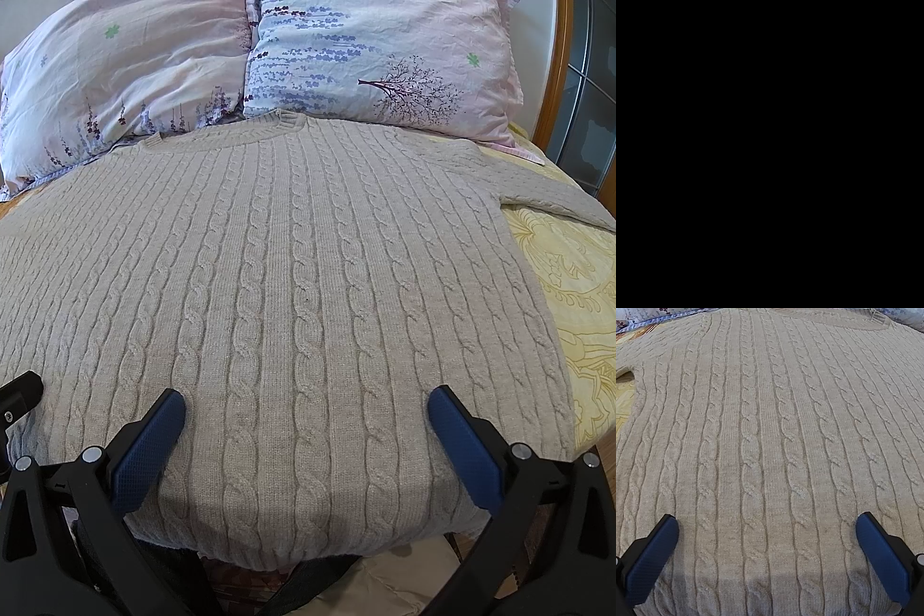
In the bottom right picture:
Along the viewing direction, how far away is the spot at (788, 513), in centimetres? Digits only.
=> 11.1
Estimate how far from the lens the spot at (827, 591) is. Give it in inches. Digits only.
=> 3.5
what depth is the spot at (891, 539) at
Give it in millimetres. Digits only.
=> 78
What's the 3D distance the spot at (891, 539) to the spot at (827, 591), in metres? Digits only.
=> 0.041
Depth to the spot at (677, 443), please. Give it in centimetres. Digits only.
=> 13.4
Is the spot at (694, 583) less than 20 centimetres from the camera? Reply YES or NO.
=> YES.
